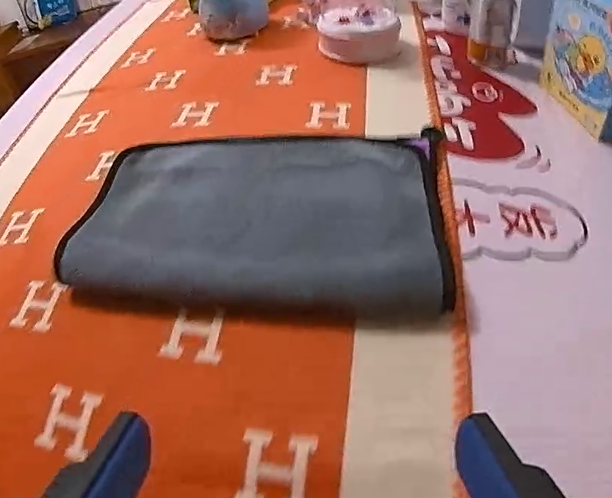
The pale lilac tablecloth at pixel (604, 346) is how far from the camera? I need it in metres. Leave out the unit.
0.274
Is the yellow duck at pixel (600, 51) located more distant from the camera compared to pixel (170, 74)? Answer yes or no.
no
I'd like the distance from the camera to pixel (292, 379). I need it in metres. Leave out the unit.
0.282
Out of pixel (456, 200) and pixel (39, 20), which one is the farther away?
pixel (39, 20)
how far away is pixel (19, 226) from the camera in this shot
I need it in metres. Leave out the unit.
0.408
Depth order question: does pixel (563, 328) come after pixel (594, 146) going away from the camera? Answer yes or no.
no
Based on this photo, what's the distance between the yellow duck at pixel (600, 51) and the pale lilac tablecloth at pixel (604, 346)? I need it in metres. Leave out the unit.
0.307
